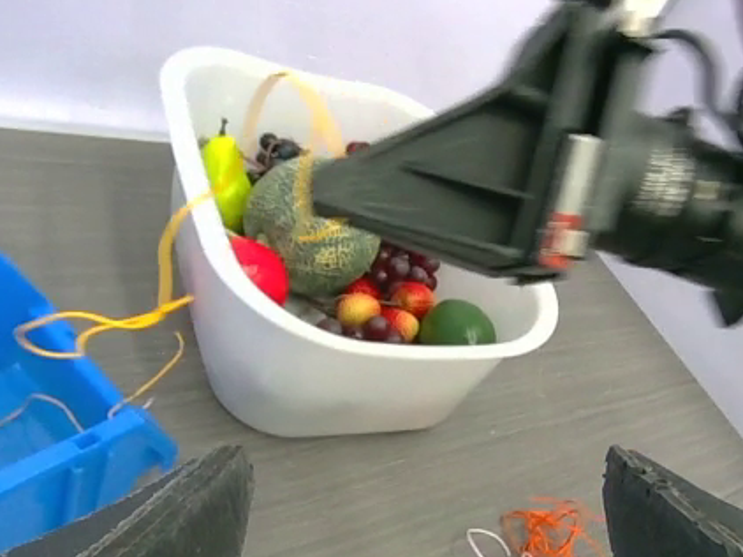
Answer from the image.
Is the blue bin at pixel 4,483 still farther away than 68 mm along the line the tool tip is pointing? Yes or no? yes
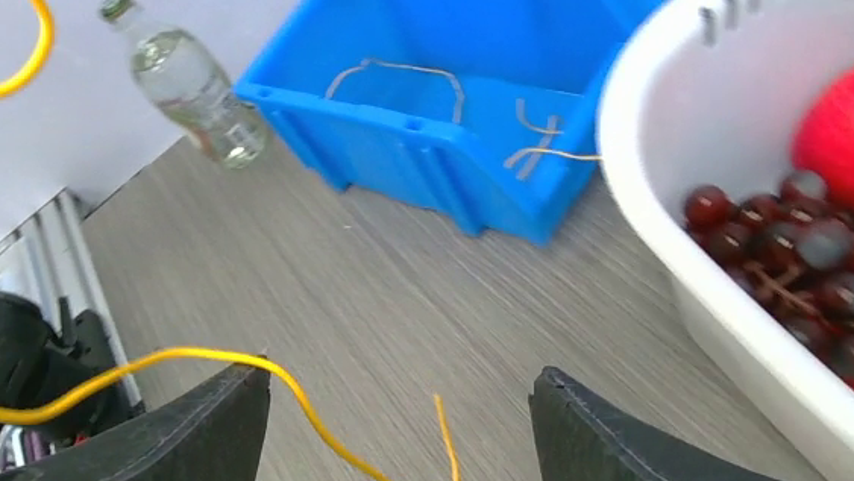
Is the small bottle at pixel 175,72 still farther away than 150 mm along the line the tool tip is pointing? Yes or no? yes
